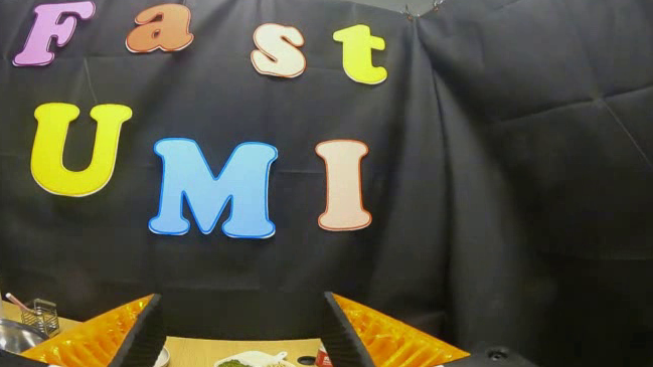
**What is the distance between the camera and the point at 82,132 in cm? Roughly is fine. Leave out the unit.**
73

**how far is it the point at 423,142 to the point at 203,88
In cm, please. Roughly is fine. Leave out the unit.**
73

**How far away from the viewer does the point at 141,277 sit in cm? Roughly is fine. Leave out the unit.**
76

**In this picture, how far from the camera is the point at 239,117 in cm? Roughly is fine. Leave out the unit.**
92

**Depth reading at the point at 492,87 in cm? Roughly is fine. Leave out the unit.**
83

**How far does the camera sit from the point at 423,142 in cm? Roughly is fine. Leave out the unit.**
105

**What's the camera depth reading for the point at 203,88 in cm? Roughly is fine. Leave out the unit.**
90

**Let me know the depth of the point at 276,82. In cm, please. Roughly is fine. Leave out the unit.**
98

